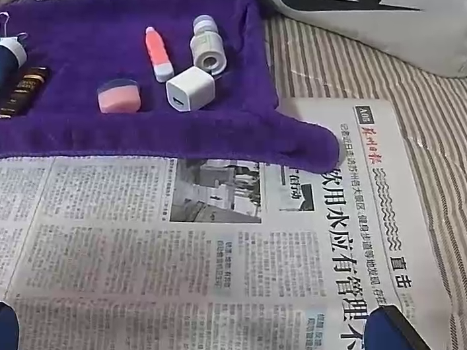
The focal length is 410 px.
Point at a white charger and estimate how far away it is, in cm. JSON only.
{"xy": [189, 90], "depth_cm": 30.4}
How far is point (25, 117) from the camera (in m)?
0.286
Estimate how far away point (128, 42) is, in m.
0.392
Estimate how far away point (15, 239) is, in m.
0.263
